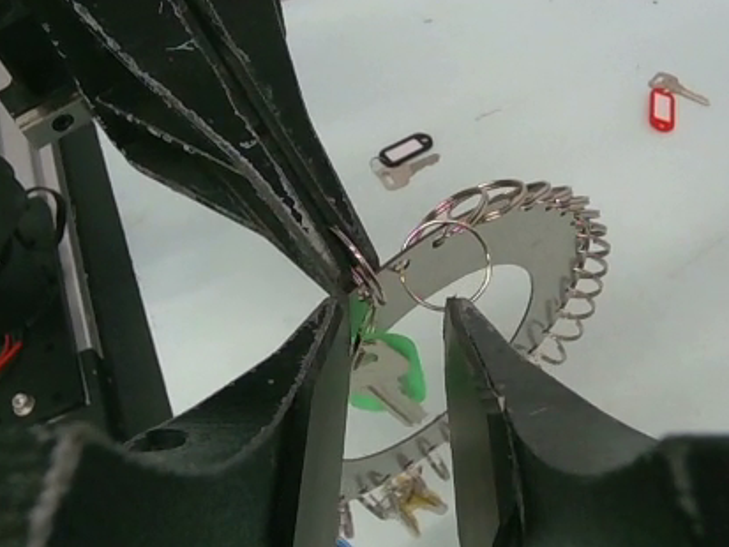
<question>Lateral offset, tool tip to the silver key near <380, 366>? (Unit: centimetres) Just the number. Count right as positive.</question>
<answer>-0.4</answer>
